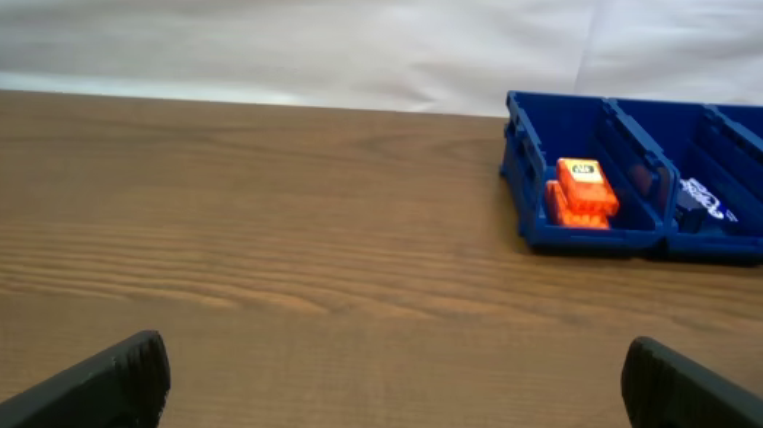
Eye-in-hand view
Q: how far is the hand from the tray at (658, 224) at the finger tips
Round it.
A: 13 inches
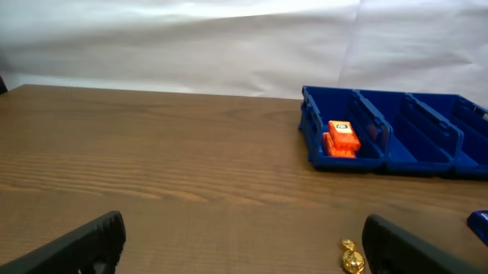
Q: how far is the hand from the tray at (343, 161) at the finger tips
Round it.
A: 12 inches
